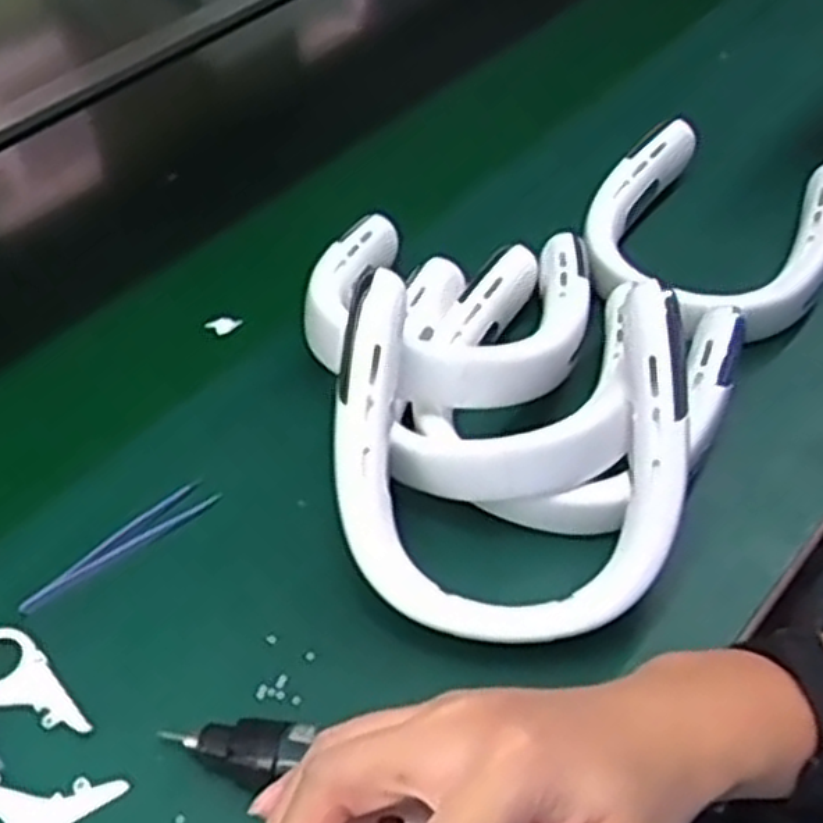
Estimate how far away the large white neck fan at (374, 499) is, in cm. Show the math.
Edge pixels: (390, 270), (392, 609)
True size across the view: about 19.0 cm
Size in the image = sqrt((392 - 390)^2 + (609 - 270)^2) = 339 px
Focal length: about 1000 px
Distance from the camera = focal length * true size / size in the image = 1000 * 19.0 / 339 = 56.0 cm
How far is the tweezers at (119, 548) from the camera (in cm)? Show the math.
Edge pixels: (24, 615), (210, 494)
True size across the view: about 13.5 cm
Size in the image = sqrt((210 - 24)^2 + (615 - 494)^2) = 222 px
Distance from the camera = focal length * true size / size in the image = 1000 * 13.5 / 222 = 60.8 cm
